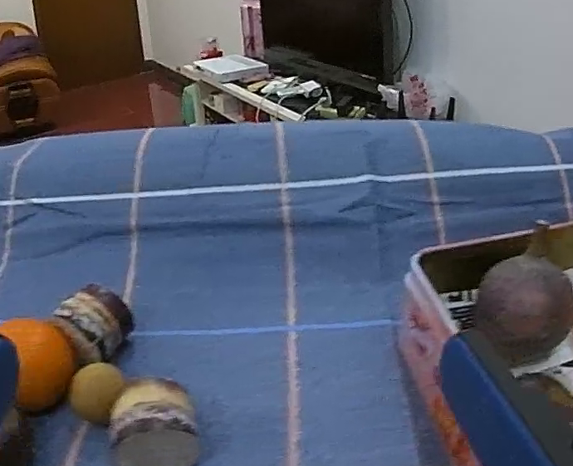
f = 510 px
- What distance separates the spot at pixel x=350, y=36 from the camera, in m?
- about 1.584 m
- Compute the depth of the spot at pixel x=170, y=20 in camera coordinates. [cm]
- about 350.9 cm
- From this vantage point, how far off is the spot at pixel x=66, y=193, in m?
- about 0.303 m
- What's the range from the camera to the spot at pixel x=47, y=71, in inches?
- about 112.0 in
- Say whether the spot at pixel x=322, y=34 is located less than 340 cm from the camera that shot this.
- yes
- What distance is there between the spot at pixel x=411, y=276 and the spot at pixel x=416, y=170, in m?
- about 0.098 m
